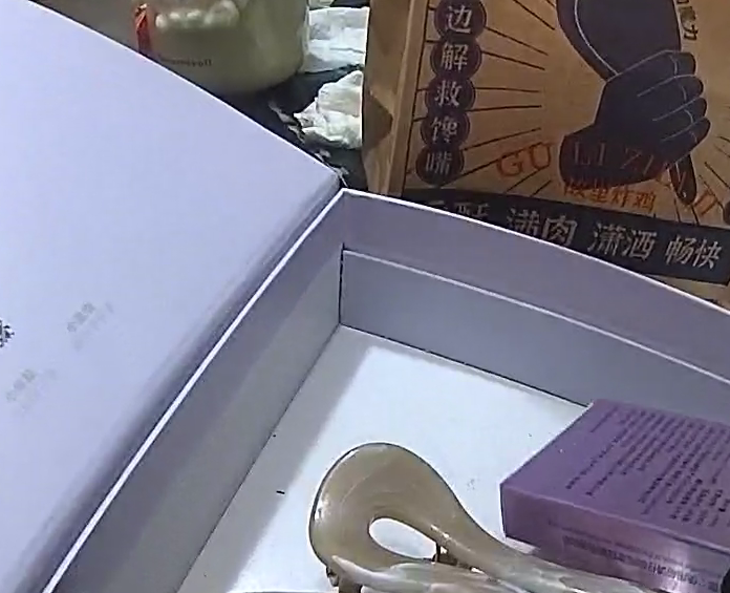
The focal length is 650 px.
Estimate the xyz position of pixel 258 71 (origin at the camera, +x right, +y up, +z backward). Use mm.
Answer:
(-58, 132, -355)

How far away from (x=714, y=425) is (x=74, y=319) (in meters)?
0.153

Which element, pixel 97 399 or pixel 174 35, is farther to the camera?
pixel 174 35

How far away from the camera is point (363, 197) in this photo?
0.631 feet

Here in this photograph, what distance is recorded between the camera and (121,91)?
0.573 feet

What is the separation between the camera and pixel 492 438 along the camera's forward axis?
0.195 meters

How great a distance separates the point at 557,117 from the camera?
0.629 feet

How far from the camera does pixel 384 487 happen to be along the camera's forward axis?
130 millimetres

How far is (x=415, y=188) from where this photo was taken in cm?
20.6

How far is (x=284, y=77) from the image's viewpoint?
373 mm

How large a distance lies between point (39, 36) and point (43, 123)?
4.5 centimetres

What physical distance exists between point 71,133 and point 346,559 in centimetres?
12.8

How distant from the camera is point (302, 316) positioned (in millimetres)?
187

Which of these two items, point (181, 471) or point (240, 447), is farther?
point (240, 447)

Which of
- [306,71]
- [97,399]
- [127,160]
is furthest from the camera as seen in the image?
[306,71]

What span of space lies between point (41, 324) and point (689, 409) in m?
0.187

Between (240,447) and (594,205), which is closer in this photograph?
(240,447)

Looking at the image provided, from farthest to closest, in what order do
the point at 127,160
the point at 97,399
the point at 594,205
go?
the point at 594,205 > the point at 127,160 > the point at 97,399

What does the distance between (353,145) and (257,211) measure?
0.164 metres

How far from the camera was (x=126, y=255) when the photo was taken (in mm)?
143

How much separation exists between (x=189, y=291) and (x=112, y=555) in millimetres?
62

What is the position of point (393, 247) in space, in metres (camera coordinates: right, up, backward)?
(0.009, 0.015, -0.200)

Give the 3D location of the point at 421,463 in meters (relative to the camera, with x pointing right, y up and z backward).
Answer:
(0.012, -0.035, -0.134)
